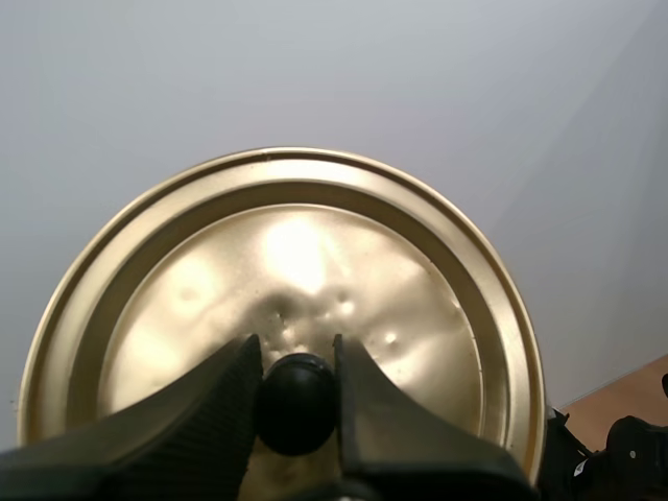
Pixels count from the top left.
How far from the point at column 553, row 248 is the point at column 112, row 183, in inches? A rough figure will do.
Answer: The distance is about 22 in.
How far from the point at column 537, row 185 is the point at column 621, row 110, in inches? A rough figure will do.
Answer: The distance is about 6 in.
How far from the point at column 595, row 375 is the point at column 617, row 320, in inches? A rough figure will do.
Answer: The distance is about 4 in.
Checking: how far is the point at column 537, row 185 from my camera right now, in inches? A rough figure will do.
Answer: It's roughly 21 in from the lens.
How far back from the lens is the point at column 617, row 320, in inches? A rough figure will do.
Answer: Around 26 in.
